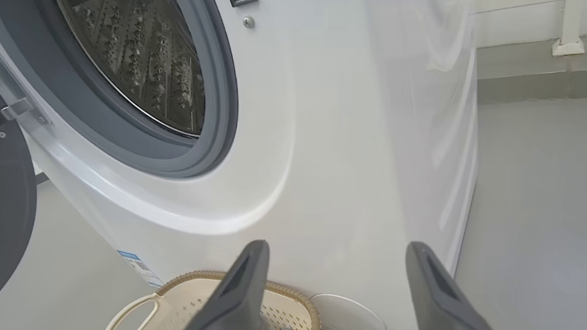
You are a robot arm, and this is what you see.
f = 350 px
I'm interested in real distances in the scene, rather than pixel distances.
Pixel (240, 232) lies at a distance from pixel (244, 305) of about 0.317 m.
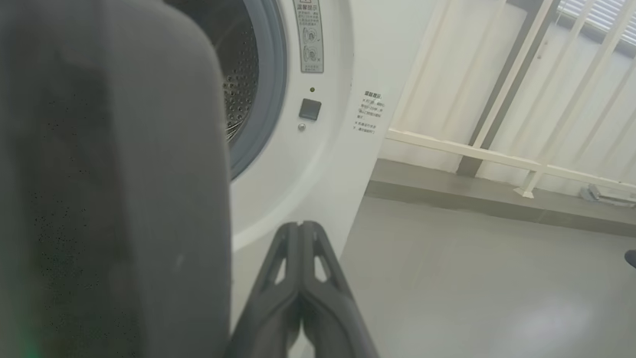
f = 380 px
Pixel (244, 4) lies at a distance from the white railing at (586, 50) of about 1.424 m.
